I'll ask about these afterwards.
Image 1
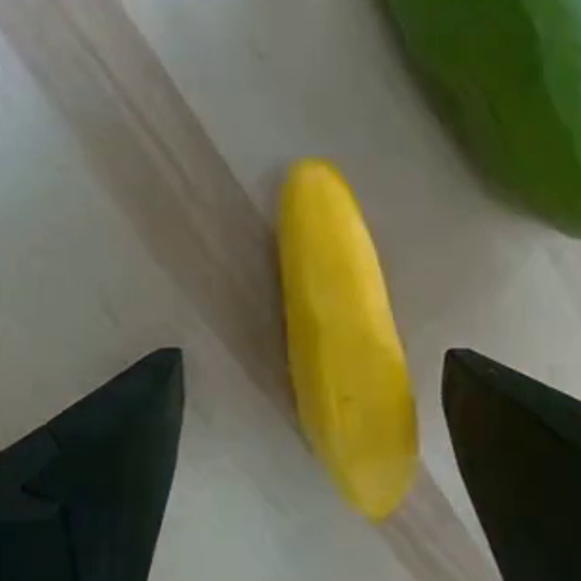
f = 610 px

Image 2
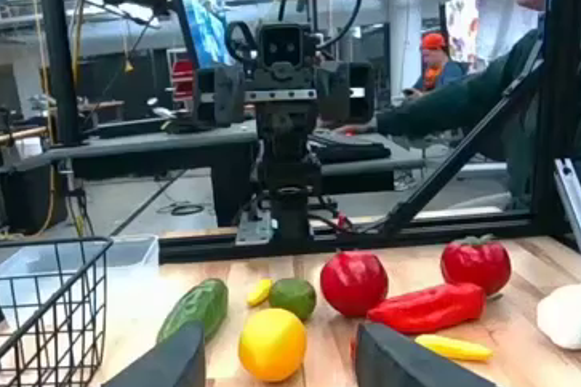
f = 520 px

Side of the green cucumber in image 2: left.
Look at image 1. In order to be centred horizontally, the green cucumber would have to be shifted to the left.
